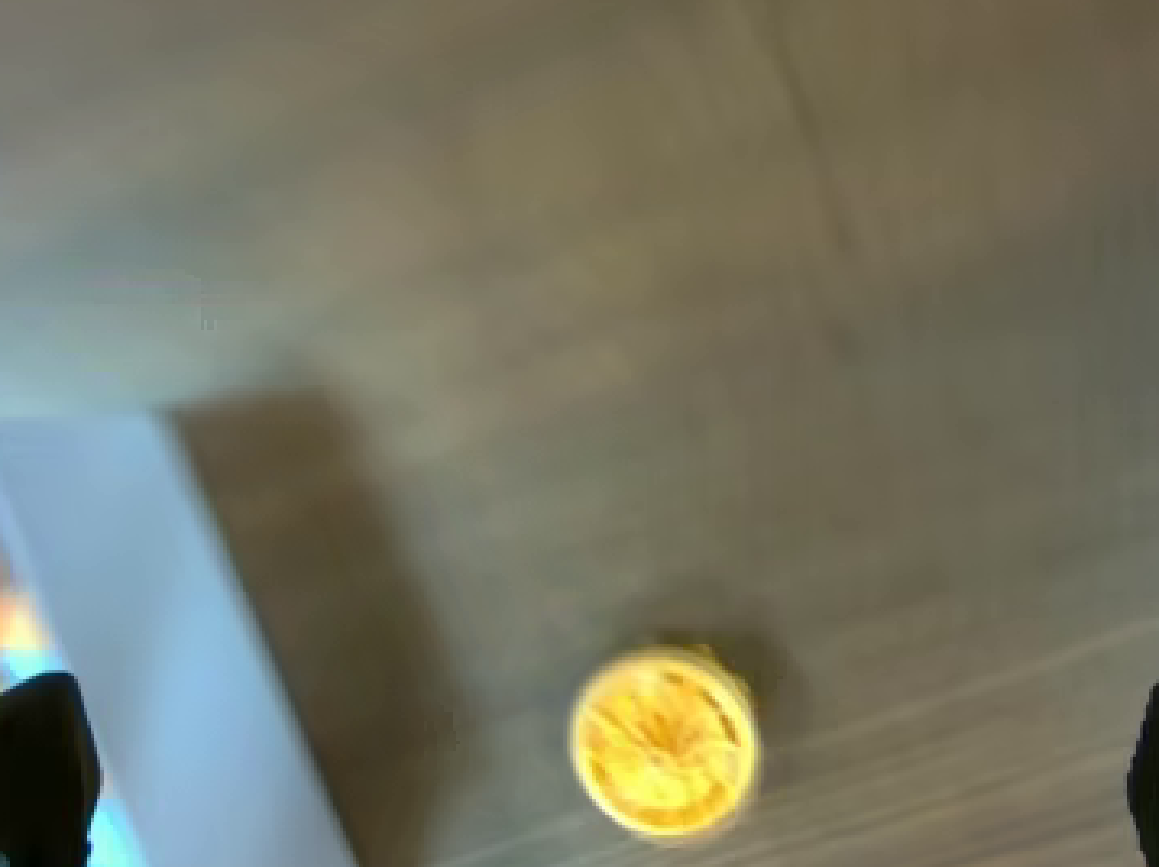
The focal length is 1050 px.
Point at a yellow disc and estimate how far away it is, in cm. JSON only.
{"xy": [665, 739], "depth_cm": 28.9}
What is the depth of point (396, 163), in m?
0.33
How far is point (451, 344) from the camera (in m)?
0.33
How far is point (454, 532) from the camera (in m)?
0.32
